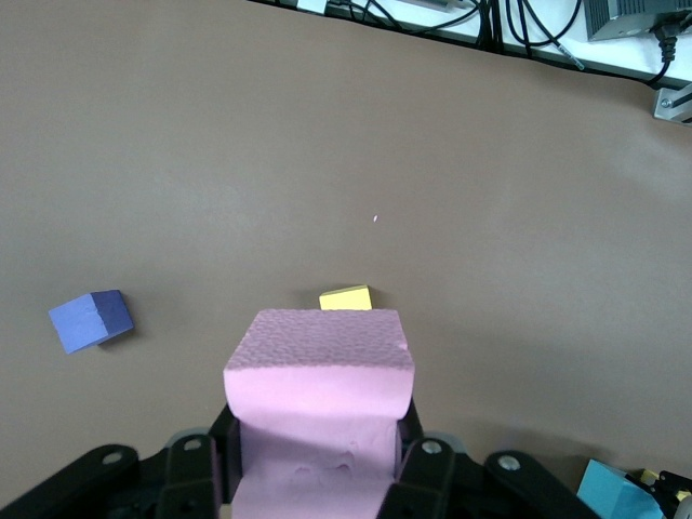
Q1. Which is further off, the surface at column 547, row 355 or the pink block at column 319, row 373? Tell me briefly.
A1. The surface at column 547, row 355 is farther.

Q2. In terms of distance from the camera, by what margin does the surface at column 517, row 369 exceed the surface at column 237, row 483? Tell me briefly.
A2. It's 433 millimetres deeper.

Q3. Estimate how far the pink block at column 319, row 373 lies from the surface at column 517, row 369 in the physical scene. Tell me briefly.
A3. It comes to 508 millimetres.

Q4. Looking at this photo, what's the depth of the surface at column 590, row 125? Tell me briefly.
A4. 563 millimetres, roughly.

